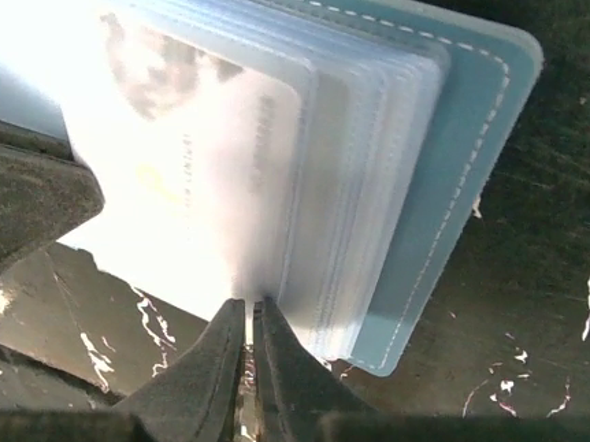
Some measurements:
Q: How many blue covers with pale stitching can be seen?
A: Just one
Q: At what distance from the camera does the card holder located at (474, 104) appear? Roughly is fine.
A: ~103 mm
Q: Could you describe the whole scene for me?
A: A blue card holder with pale stitching lies open on a dark, glossy surface with light, vein-like streaks. Its stack of clear plastic sleeves fans out, and the top one shows a washed-out white card with a blurry dark picture. Dark gripper fingertips point in from the bottom, and another dark, worn-looking part juts in from the left.
Q: What's the distance to the surface at (500, 360) from the camera position? Roughly is fine.
A: ~146 mm
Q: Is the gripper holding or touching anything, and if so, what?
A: It's at the edge of the clear plastic sleeves, but contact isn't clear
